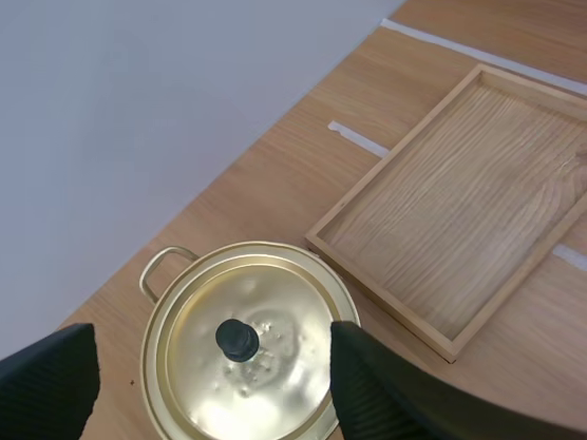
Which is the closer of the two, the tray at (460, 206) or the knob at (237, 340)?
knob
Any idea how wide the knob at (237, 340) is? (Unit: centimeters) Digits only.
3.4
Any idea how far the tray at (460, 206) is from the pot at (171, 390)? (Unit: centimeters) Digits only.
29.2
